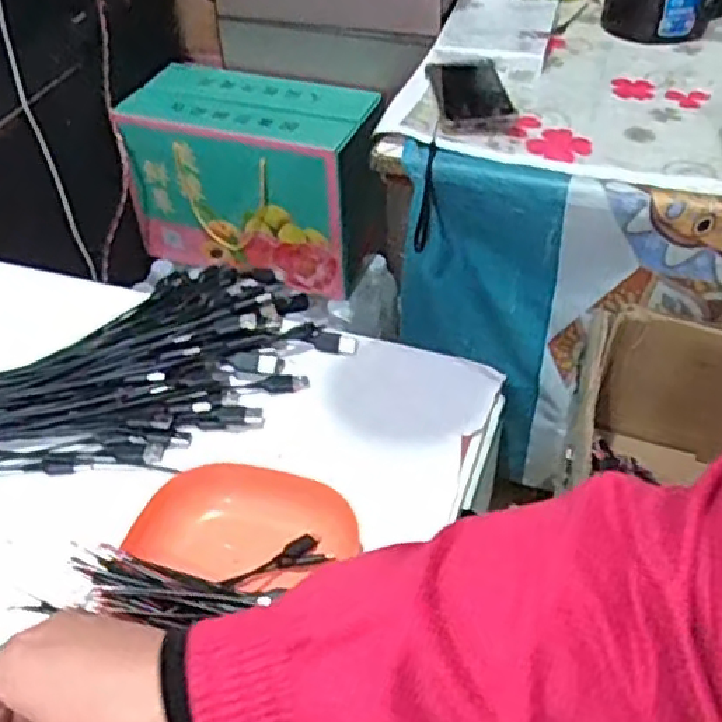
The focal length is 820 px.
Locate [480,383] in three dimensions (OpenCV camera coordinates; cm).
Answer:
(8.9, 1.7, 61.4)

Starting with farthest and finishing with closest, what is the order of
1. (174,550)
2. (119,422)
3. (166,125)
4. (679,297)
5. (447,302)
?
(166,125), (447,302), (679,297), (119,422), (174,550)

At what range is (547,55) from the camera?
3.131ft

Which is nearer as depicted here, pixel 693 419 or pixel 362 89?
pixel 693 419

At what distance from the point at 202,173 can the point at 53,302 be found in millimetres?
390

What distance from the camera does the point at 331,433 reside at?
59.4 cm

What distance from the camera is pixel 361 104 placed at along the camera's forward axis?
1027mm

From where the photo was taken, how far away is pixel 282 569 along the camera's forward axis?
502 millimetres

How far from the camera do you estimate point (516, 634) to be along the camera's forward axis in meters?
0.336

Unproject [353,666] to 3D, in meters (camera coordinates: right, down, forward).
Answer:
(-0.003, 0.123, 0.332)

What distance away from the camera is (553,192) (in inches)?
31.21

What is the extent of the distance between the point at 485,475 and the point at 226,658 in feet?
2.115

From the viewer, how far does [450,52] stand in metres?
0.956

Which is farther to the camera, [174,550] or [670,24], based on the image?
[670,24]

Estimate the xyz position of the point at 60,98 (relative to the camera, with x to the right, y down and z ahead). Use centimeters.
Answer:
(-35.3, -30.8, 94.8)

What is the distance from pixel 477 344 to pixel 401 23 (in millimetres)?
415

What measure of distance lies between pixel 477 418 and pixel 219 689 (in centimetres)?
30.5

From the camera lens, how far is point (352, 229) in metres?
1.140

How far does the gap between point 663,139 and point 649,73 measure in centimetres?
15.7

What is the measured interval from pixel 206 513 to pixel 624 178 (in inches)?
20.50

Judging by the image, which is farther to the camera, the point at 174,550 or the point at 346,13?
the point at 346,13

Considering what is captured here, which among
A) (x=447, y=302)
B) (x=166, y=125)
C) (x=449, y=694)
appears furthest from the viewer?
(x=166, y=125)

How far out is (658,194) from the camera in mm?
756
